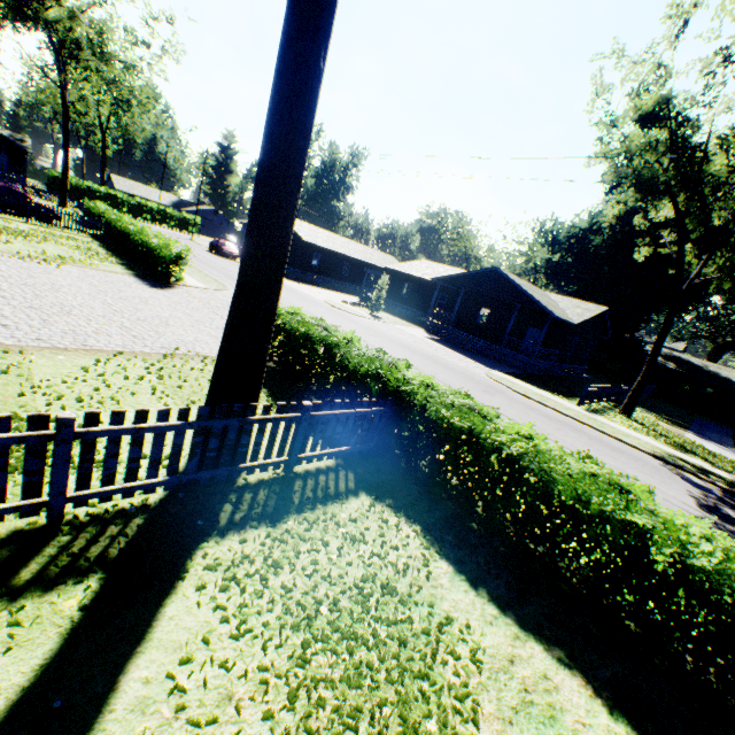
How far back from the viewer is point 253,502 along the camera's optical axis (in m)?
5.25

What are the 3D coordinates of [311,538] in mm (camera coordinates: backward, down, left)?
(-4895, 2271, 742)

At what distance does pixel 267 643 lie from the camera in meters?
3.40

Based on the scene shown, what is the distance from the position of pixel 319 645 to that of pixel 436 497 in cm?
374

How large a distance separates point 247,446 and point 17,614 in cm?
279

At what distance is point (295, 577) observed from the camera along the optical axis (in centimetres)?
422

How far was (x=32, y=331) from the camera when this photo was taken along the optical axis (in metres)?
8.33

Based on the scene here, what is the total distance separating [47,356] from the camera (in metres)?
7.44

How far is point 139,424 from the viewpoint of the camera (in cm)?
427

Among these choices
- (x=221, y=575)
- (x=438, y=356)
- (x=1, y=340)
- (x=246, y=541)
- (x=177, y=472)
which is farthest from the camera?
(x=438, y=356)

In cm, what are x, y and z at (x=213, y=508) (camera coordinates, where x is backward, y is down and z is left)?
(-483, 185, 203)

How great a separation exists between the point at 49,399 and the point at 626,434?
20540mm

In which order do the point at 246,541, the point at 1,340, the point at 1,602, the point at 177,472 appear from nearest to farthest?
the point at 1,602 → the point at 246,541 → the point at 177,472 → the point at 1,340

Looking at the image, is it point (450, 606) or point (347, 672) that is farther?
point (450, 606)

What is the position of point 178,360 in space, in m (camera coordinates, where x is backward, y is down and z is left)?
(-9.35, -0.19, 4.81)

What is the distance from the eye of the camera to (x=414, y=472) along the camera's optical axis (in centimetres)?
705

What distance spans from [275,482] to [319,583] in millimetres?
1858

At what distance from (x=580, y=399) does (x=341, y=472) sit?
18.0 meters

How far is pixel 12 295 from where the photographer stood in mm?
10031

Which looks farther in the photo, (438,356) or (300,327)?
(438,356)

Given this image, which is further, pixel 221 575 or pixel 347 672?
pixel 221 575

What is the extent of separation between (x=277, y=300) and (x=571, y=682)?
582 cm

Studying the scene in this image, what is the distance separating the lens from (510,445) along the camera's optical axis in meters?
5.93
